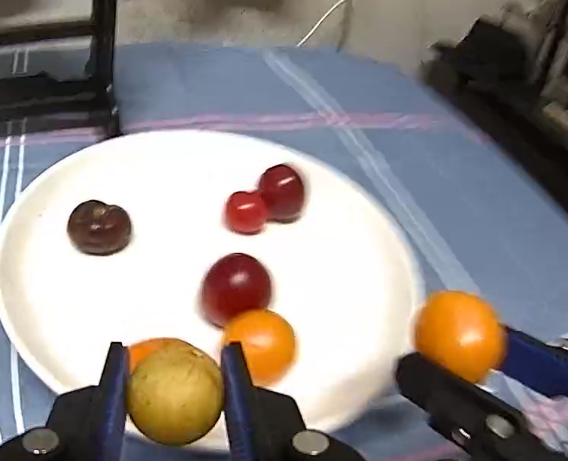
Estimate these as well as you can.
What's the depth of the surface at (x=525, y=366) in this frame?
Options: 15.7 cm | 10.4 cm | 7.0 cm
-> 15.7 cm
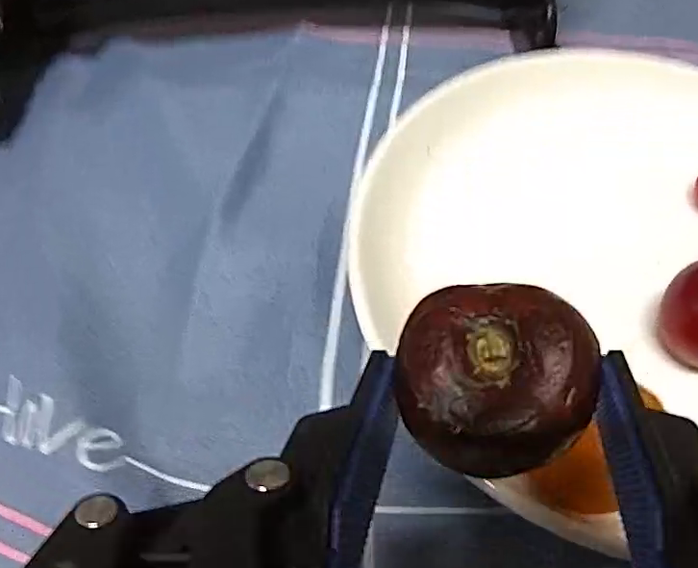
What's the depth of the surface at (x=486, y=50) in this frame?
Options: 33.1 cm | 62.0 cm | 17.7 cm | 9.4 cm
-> 33.1 cm
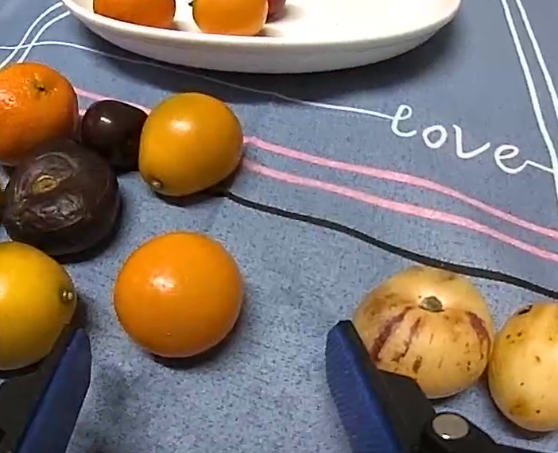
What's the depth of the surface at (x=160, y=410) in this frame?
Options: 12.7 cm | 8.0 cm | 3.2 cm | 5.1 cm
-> 12.7 cm
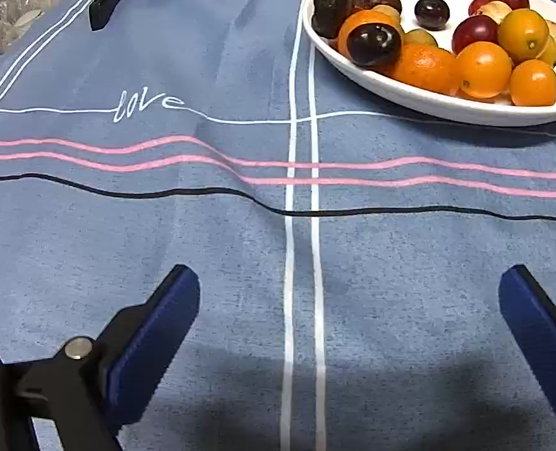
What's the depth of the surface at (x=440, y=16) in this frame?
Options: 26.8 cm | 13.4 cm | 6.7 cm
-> 26.8 cm
